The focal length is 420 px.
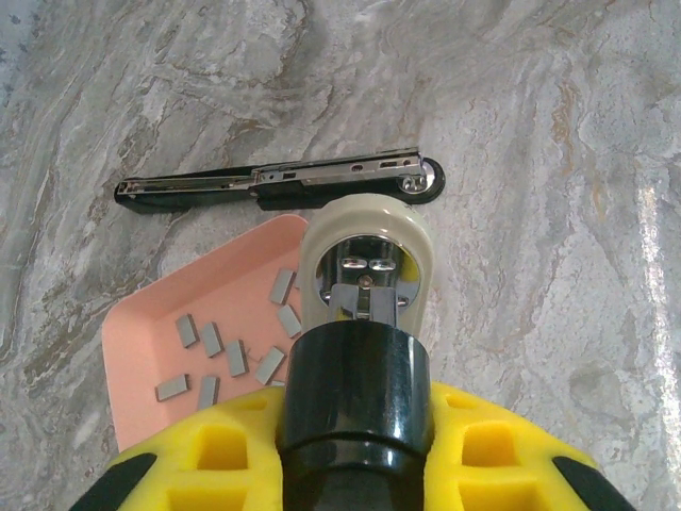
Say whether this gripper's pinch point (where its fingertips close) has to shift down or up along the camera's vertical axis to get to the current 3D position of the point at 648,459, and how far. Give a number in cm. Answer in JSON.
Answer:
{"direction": "down", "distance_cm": 7.9}

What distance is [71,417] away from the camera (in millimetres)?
349

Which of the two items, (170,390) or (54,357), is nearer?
(170,390)

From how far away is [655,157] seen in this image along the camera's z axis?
0.28 m

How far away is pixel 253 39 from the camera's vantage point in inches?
16.66

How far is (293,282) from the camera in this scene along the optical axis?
0.32 meters

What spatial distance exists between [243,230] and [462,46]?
0.793 ft

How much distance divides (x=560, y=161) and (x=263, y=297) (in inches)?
9.53

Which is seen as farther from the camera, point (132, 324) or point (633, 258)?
point (132, 324)

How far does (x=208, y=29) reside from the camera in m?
0.45

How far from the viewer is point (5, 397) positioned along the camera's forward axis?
375 mm

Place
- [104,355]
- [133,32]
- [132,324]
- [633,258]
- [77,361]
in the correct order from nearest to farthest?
[633,258] → [104,355] → [132,324] → [77,361] → [133,32]

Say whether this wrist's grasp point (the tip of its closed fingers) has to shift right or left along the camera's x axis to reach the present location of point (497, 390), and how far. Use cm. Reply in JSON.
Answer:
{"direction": "right", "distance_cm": 9.5}

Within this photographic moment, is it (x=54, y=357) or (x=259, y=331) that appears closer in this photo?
(x=259, y=331)

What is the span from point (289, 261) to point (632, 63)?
294 mm

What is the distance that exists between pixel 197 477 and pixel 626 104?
1.158 feet

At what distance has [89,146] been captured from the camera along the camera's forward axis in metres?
0.45

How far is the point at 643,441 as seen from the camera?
0.23m

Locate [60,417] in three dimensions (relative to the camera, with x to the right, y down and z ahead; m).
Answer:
(-0.243, 0.138, 0.352)

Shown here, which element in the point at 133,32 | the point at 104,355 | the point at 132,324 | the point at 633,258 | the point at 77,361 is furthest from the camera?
the point at 133,32

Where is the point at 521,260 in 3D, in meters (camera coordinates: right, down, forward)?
(0.120, 0.003, 0.284)

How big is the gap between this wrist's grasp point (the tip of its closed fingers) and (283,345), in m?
0.23

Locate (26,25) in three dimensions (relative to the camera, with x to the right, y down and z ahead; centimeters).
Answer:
(-42.8, -30.9, 55.4)

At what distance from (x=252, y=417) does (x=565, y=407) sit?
9.41 inches

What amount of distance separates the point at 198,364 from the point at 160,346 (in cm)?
4.2

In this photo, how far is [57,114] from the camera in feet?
1.57

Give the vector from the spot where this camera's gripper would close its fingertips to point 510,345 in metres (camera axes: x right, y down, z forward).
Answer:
(0.105, 0.023, 0.177)
